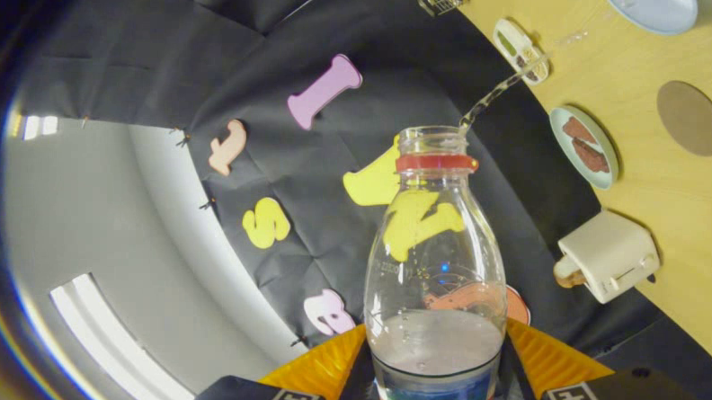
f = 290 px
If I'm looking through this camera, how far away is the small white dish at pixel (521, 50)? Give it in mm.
436 millimetres
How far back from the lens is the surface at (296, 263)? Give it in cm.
117.3 centimetres
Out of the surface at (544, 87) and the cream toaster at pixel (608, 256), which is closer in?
the cream toaster at pixel (608, 256)
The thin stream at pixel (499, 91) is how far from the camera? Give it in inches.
26.3 inches
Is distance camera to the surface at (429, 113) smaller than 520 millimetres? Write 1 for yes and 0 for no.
0
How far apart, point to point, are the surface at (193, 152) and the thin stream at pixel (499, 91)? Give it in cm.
143.5 centimetres
